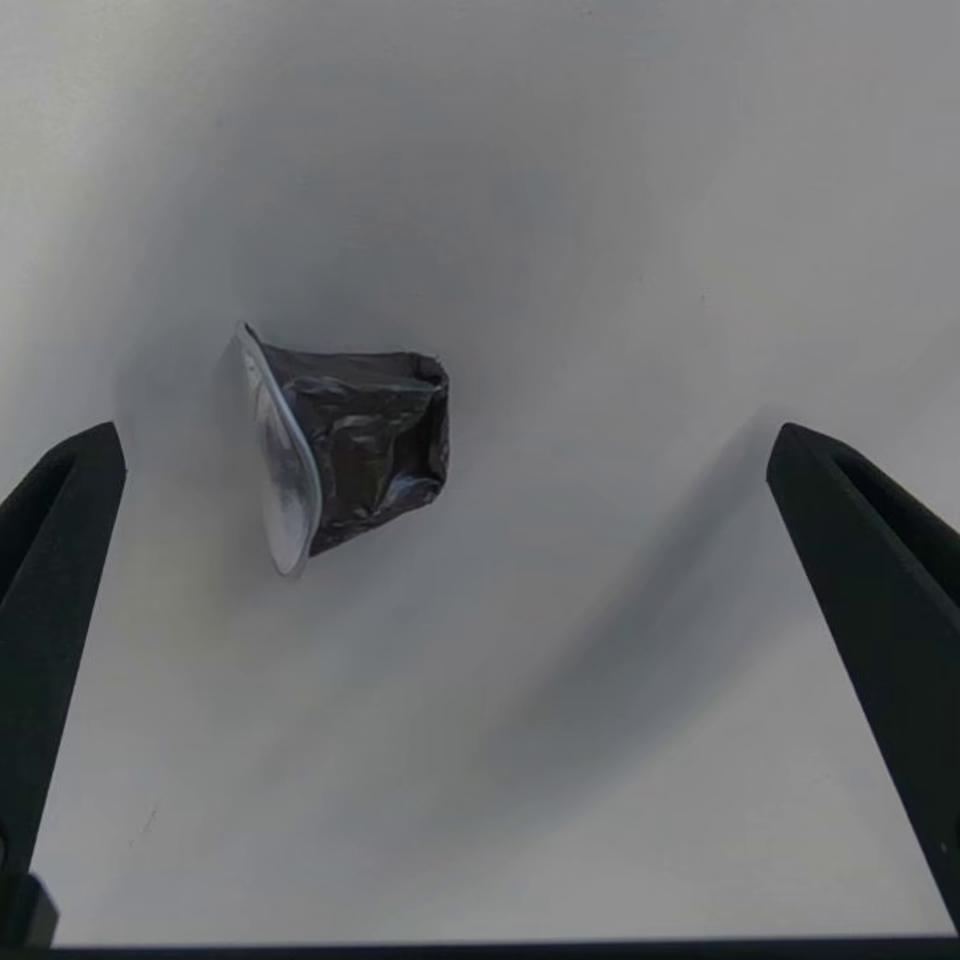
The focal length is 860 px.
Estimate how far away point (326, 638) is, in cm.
15.5
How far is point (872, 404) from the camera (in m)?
0.13
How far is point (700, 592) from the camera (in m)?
0.15
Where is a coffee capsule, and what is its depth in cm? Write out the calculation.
Position in the image: (347, 444)
Endpoints: (261, 451), (449, 422)
Span in the image = sqrt((449 - 261)**2 + (451 - 422)**2) = 190 px
True span ~ 2.6 cm
Distance = focal length * true span / span in the image = 860 * 2.6 / 190 = 11.8 cm
